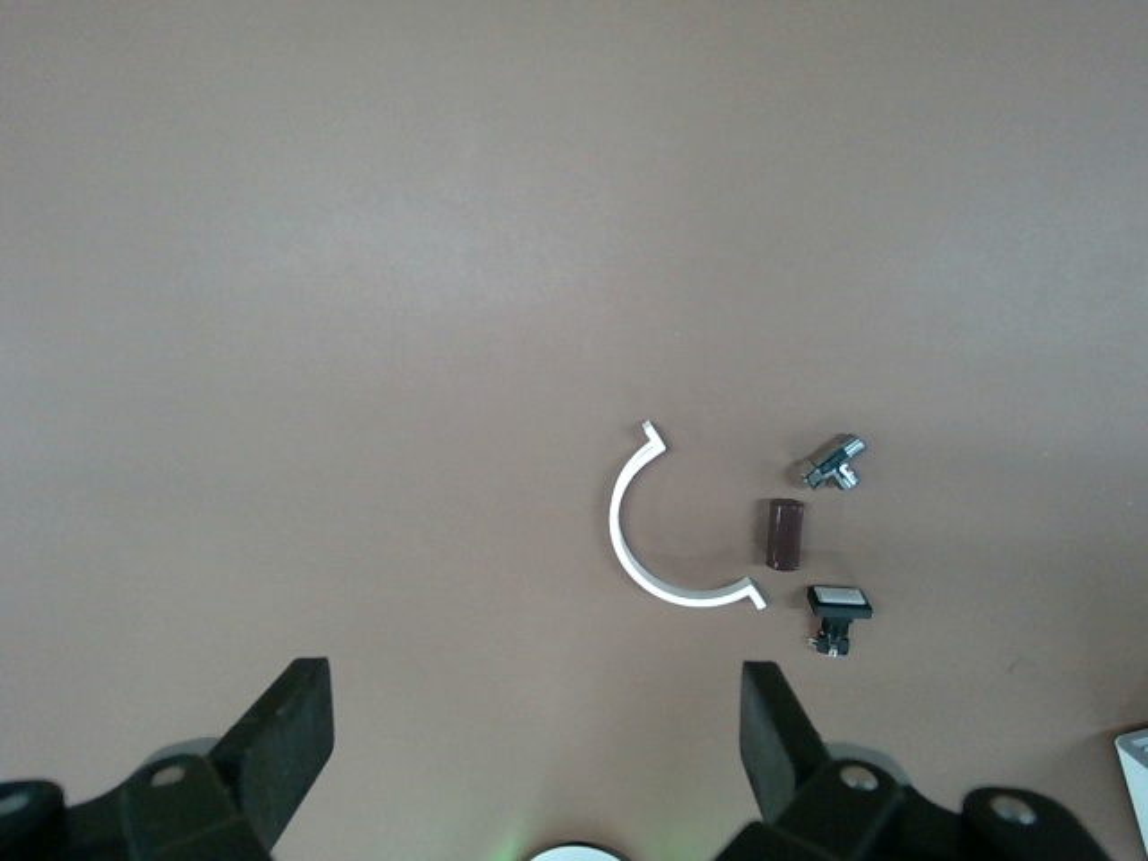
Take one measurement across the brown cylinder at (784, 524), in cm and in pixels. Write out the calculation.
True span ≈ 6.3 cm
Edges: (781, 569), (787, 500)
Apparent span = √((787 − 781)² + (569 − 500)²) = 69 px
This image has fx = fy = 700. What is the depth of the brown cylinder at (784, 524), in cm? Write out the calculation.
Distance = focal length × true span / apparent span = 700 × 6.3 / 69 = 63.9 cm
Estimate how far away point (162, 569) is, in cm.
70.5
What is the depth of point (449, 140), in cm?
61.6
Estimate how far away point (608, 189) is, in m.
0.610
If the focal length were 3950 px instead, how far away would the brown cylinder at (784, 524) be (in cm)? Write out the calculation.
Distance = focal length × true span / apparent span = 3950 × 6.3 / 69 = 360.7 cm
